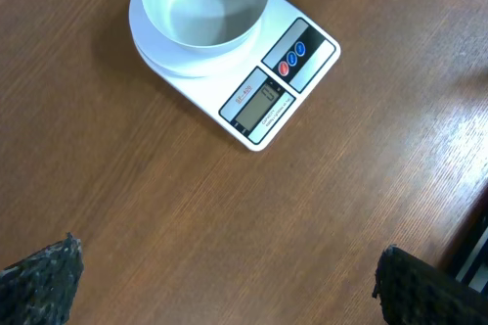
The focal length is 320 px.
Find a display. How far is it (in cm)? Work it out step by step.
Position in the image: (265, 98)
Edges: (242, 125), (273, 89)
Span in the image = √((273 − 242)² + (125 − 89)²) = 48 px
True span ≈ 5.1 cm
Distance from the camera = focal length × true span ÷ span in the image = 320 × 5.1 ÷ 48 = 34.0 cm
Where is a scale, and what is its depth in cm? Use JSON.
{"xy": [249, 84], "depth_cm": 34.1}
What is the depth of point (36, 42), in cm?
38.2
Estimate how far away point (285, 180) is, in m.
0.346
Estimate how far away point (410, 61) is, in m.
0.360
